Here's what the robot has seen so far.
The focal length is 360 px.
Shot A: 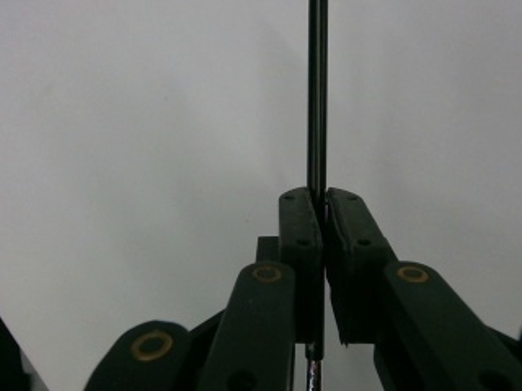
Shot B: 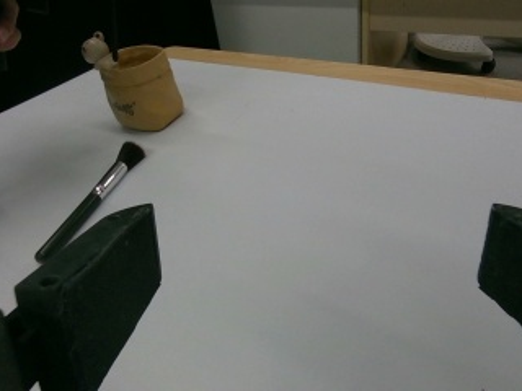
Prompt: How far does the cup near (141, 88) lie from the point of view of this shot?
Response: around 388 mm

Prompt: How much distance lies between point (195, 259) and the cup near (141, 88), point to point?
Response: around 219 mm

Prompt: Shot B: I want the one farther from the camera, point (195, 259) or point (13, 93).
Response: point (13, 93)

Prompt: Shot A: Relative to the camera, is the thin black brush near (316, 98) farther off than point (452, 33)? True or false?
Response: false

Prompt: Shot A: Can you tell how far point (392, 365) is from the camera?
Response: around 64 mm

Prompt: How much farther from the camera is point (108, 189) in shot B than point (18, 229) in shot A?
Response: 185 mm

